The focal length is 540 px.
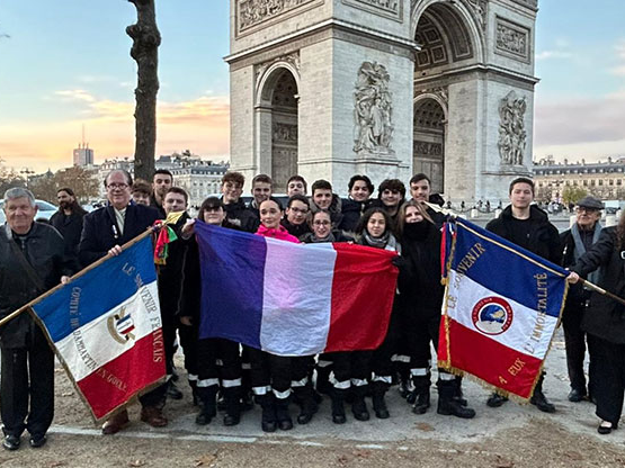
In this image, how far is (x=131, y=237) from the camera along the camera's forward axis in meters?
4.56

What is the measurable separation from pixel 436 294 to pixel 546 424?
4.43ft

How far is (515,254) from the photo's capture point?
442cm

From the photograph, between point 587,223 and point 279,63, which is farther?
point 279,63

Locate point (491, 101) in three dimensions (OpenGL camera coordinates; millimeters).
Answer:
(9058, 6693, -27071)

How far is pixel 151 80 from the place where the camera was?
7946mm

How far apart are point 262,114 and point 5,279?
73.6ft

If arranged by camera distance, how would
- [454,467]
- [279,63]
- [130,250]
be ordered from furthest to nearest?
[279,63], [130,250], [454,467]

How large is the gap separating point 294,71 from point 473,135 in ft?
32.2

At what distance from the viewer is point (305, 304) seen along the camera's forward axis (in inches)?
176

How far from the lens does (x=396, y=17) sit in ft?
76.7

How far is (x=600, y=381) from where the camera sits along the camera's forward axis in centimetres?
423

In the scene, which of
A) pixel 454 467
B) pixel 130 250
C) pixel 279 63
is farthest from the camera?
pixel 279 63

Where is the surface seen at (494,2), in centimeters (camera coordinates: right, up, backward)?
(936, 1187, -2745)

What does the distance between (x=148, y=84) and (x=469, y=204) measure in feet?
72.3

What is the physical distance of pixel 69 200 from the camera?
5.90 meters

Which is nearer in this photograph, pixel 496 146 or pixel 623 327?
pixel 623 327

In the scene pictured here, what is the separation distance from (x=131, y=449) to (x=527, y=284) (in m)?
3.31

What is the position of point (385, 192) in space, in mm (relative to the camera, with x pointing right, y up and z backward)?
(742, 416, -5472)

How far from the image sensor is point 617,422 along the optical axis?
13.5 ft

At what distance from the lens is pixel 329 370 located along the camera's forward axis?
481 centimetres

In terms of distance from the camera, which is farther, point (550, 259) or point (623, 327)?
point (550, 259)

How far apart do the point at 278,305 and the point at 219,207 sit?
1.00 metres
